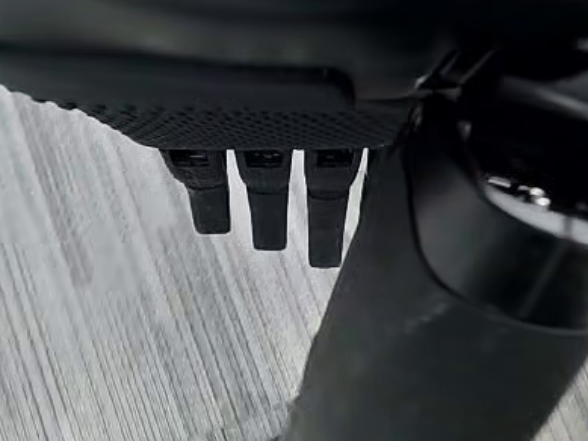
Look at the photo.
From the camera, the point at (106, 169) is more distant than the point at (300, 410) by 51.7 cm.
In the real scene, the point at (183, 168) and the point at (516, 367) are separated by 10.1 cm, point to point.
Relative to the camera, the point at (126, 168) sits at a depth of 60.8 cm.
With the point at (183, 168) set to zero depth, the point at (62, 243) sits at 44.4 cm.
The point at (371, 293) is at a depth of 6.6 cm.
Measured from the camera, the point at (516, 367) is 5.8 cm away.
